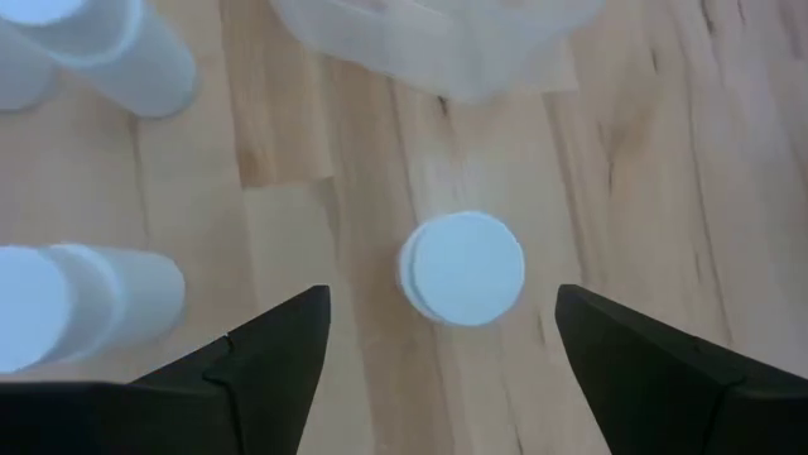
Scrolling through this picture from its upper end, which of the bottle near 107,38 or the cap near 461,266 do you come across first?
the bottle
Suppose the image is a map with north at the bottom. Is the cap near 461,266 north of the bottle near 107,38?
yes
If this image were shown on a transparent display and viewed from its back, is the cap near 461,266 to the left or right of the bottle near 107,38?
left
After rotating the photo 90 degrees clockwise, is the cap near 461,266 higher or lower than the bottle near 107,38?
lower
